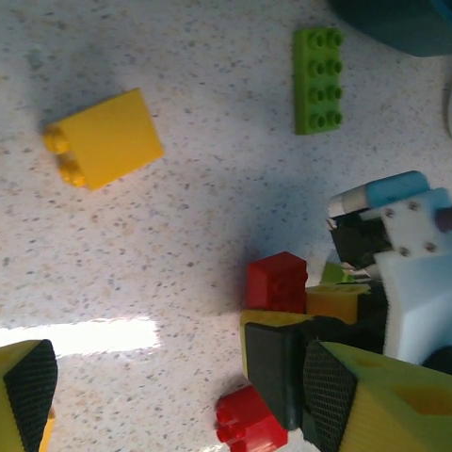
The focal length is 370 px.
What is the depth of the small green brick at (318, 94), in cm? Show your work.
Real span ≈ 6.2 cm
Opposite edges: (318, 28), (318, 132)
Span in pixels = 132 - 28 = 104 px
Distance = focal length * real span / span in pixels = 370 * 6.2 / 104 = 22.1 cm
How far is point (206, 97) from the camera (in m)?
0.208
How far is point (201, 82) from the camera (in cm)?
20.4
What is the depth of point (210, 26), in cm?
20.0
